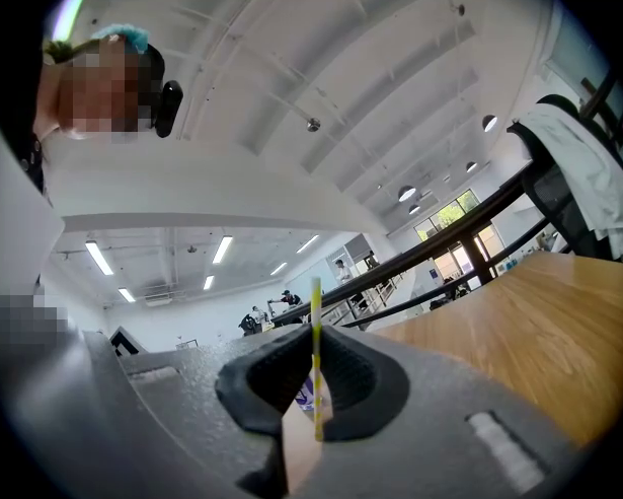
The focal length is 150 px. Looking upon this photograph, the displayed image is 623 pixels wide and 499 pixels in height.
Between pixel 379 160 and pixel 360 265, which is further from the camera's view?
pixel 360 265

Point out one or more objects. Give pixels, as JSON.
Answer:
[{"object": "straw", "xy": [315, 329]}]

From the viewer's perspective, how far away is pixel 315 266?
583.3 cm

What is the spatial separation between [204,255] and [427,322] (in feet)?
17.741

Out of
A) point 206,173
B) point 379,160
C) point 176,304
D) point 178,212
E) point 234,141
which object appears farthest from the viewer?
point 176,304

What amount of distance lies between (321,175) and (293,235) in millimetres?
2288

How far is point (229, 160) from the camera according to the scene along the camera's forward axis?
1.973 m

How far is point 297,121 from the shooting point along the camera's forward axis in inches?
94.94

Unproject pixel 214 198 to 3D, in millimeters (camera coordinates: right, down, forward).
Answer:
(-1121, -593, 1555)

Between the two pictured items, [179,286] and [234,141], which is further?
[179,286]

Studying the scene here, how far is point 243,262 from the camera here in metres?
5.548

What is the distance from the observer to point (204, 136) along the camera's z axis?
1783mm

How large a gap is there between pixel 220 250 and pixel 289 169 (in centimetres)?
240.2

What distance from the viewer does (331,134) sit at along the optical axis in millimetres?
2998

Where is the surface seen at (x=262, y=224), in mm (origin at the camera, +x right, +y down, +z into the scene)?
(-693, -355, 2118)

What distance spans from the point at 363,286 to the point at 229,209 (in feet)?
5.398

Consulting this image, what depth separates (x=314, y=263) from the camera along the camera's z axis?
5.887 meters

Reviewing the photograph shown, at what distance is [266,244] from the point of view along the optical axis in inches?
206.62
